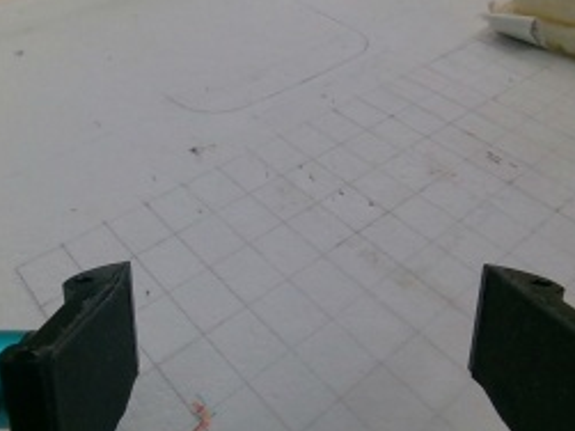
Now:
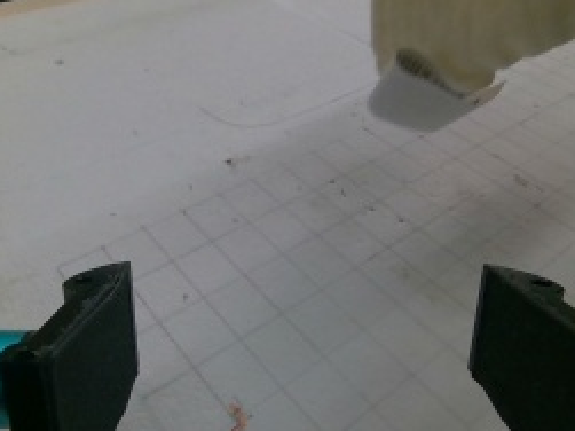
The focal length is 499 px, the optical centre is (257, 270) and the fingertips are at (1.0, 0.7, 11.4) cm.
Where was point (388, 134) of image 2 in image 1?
[358, 114]
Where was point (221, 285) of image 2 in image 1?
[184, 279]
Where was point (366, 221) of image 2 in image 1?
[335, 206]
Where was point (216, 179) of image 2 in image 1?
[180, 169]
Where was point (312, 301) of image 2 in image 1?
[278, 291]
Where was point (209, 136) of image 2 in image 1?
[174, 124]
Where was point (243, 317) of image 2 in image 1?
[207, 311]
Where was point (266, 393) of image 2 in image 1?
[231, 389]
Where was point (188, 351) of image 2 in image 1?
[150, 350]
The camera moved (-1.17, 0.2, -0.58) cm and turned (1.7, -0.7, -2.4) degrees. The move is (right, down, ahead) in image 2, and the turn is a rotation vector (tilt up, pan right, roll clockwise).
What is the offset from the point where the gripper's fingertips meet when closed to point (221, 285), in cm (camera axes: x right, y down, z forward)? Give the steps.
In image 1: (184, 279)
Lens distortion: small
Corrected for the turn = (184, 279) rotated by (-1.7, 0.7, 2.4) degrees = (190, 291)
Parallax in x = 190 - 221 = -31 px
Pixels from centre = 190 - 257 = -67 px
Depth = (focal length · move right - pixels from centre · move ahead) / parallax = (499 · (-1.17) - (-67) · (-0.58)) / (-31) = (-583.83 - 38.86) / (-31) = -622.69 / (-31) = 20.1 cm
Right of the camera = (x - centre x) · depth / focal length = (221 - 257) · 20.1 / 499 = -1.5 cm
Down from the camera = (y - centre y) · depth / focal length = (285 - 270) · 20.1 / 499 = 0.6 cm
Offset = (right, down, depth) - fingertips = (-1.5, 0.6, 20.1) - (1.0, 0.7, 11.4) = (-2.5, -0.1, 8.7) cm
If I closed now, would that point be between the fingertips? no
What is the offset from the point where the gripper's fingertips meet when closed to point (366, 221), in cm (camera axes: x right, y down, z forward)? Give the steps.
In image 1: (335, 206)
Lens distortion: small
Corrected for the turn = (335, 206) rotated by (-1.7, 0.7, 2.4) degrees = (343, 224)
Parallax in x = 343 - 366 = -23 px
Pixels from centre = 343 - 257 = 86 px
Depth = (focal length · move right - pixels from centre · move ahead) / parallax = (499 · (-1.17) - 86 · (-0.58)) / (-23) = (-583.83 - (-49.88)) / (-23) = -533.95 / (-23) = 23.2 cm
Right of the camera = (x - centre x) · depth / focal length = (366 - 257) · 23.2 / 499 = 5.1 cm
Down from the camera = (y - centre y) · depth / focal length = (221 - 270) · 23.2 / 499 = -2.3 cm
Offset = (right, down, depth) - fingertips = (5.1, -2.3, 23.2) - (1.0, 0.7, 11.4) = (4.1, -3.0, 11.8) cm
If I closed now, would that point be between the fingertips? no
